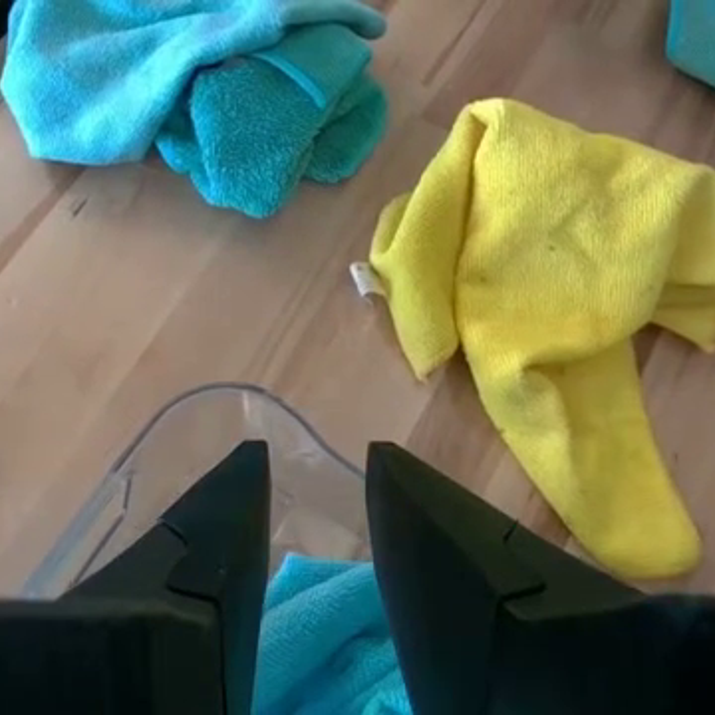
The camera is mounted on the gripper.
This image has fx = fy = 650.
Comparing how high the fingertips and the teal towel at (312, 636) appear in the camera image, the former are higher.
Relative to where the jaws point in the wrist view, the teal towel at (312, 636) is 12 centimeters down.
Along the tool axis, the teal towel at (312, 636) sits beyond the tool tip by 9 centimeters.
